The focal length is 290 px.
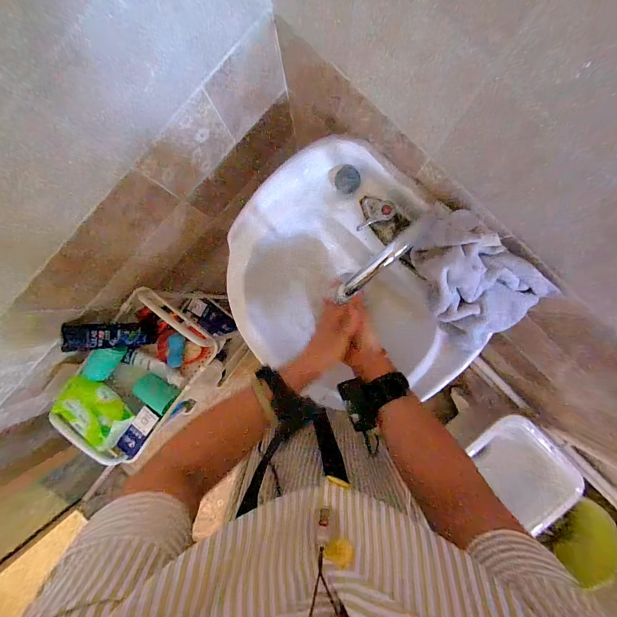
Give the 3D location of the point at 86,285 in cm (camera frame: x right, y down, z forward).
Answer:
(-46.4, -4.9, 60.2)

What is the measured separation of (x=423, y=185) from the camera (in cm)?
44.9

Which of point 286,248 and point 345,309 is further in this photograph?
point 286,248

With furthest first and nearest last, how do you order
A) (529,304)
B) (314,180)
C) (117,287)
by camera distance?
(117,287)
(314,180)
(529,304)

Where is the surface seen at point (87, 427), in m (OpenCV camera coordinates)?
(-0.490, 0.263, 0.639)

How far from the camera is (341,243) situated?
0.549 metres

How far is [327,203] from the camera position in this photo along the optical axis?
0.525 meters

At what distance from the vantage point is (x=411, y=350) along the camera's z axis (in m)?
0.552

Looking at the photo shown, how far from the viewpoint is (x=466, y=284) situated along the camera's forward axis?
405 millimetres

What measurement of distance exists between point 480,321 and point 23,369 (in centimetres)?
90.5

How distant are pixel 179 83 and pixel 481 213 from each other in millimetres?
460

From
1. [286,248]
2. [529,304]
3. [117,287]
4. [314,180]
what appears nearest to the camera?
[529,304]

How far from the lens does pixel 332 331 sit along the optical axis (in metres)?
0.446

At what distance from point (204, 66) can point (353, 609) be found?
1.989 ft

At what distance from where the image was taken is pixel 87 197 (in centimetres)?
42.4

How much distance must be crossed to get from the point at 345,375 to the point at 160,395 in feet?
1.669

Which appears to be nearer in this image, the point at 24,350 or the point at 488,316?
the point at 488,316

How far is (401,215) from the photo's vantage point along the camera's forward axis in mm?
482

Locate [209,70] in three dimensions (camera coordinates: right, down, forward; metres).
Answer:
(-0.140, -0.335, 0.407)

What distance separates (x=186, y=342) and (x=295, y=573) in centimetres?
57.0

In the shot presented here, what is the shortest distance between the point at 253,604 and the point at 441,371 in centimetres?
44.2

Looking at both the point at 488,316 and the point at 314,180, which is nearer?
the point at 488,316

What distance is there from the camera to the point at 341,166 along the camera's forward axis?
493 millimetres
